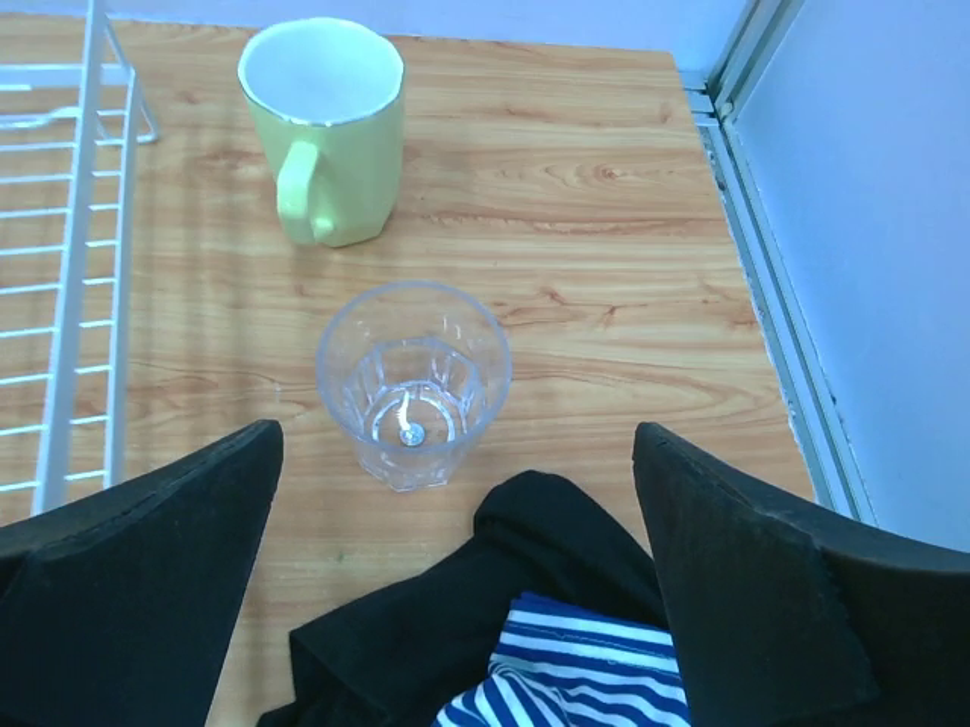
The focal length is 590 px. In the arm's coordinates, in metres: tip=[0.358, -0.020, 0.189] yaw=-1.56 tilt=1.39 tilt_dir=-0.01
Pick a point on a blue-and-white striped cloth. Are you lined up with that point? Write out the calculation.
Blue-and-white striped cloth: at (567, 665)
Where the gripper would land if lowered straight down: (431, 563)
Gap right in the picture ~ 0.053 m
Gap up in the picture ~ -0.048 m
Picture right, in the arm's axes = (cos(yaw), sin(yaw)) = (cos(-1.56), sin(-1.56)) = (0.011, -1.000)
Picture up, in the arm's axes = (-sin(yaw), cos(yaw)) = (1.000, 0.011)
Move = gap right * picture right + gap up * picture up = 0.053 * (0.011, -1.000) + (-0.048) * (1.000, 0.011) = (-0.047, -0.054) m
Target = tip + move = (0.358, -0.020) + (-0.047, -0.054) = (0.311, -0.074) m
Length of the move = sqrt((-0.047)**2 + (-0.054)**2) = 0.072 m
Lined up (within 0.02 m)? 0.072 >= 0.02, so no
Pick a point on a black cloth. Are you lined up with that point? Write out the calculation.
Black cloth: at (379, 662)
Where the gripper would land if lowered straight down: (431, 563)
Gap right in the picture ~ -0.020 m
Gap up in the picture ~ -0.046 m
Picture right, in the arm's axes = (cos(yaw), sin(yaw)) = (cos(-1.56), sin(-1.56)) = (0.011, -1.000)
Picture up, in the arm's axes = (-sin(yaw), cos(yaw)) = (1.000, 0.011)
Move = gap right * picture right + gap up * picture up = -0.020 * (0.011, -1.000) + (-0.046) * (1.000, 0.011) = (-0.046, 0.019) m
Target = tip + move = (0.358, -0.020) + (-0.046, 0.019) = (0.312, -0.001) m
Length of the move = sqrt((-0.046)**2 + 0.019**2) = 0.050 m
Lined up (within 0.02 m)? 0.050 >= 0.02, so no
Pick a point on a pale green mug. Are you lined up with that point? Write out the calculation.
Pale green mug: at (322, 79)
Where the gripper would land if lowered straight down: (431, 563)
Gap right in the picture ~ -0.076 m
Gap up in the picture ~ 0.246 m
Picture right, in the arm's axes = (cos(yaw), sin(yaw)) = (cos(-1.56), sin(-1.56)) = (0.011, -1.000)
Picture up, in the arm's axes = (-sin(yaw), cos(yaw)) = (1.000, 0.011)
Move = gap right * picture right + gap up * picture up = -0.076 * (0.011, -1.000) + 0.246 * (1.000, 0.011) = (0.245, 0.079) m
Target = tip + move = (0.358, -0.020) + (0.245, 0.079) = (0.603, 0.059) m
Length of the move = sqrt(0.245**2 + 0.079**2) = 0.257 m
Lined up (within 0.02 m)? 0.257 >= 0.02, so no
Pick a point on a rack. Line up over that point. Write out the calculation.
Rack: at (88, 90)
Where the gripper would land if lowered straight down: (431, 563)
Gap right in the picture ~ -0.181 m
Gap up in the picture ~ 0.199 m
Picture right, in the arm's axes = (cos(yaw), sin(yaw)) = (cos(-1.56), sin(-1.56)) = (0.011, -1.000)
Picture up, in the arm's axes = (-sin(yaw), cos(yaw)) = (1.000, 0.011)
Move = gap right * picture right + gap up * picture up = -0.181 * (0.011, -1.000) + 0.199 * (1.000, 0.011) = (0.197, 0.183) m
Target = tip + move = (0.358, -0.020) + (0.197, 0.183) = (0.555, 0.163) m
Length of the move = sqrt(0.197**2 + 0.183**2) = 0.269 m
Lined up to begin with (within 0.02 m)? 0.269 >= 0.02, so no
